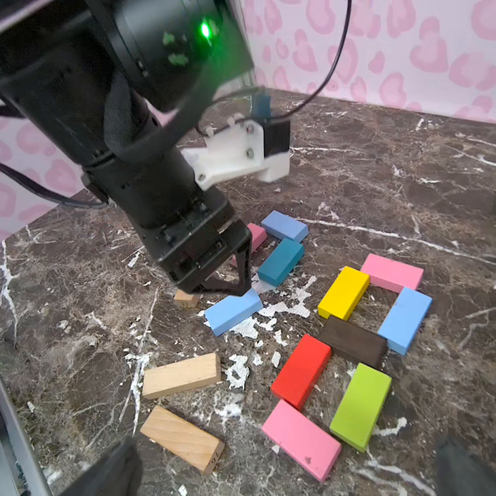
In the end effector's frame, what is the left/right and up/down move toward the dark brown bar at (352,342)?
Right 6.1 cm, then down 9.4 cm.
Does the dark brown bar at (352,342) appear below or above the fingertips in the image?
Above.
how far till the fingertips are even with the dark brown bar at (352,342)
17.5 cm.
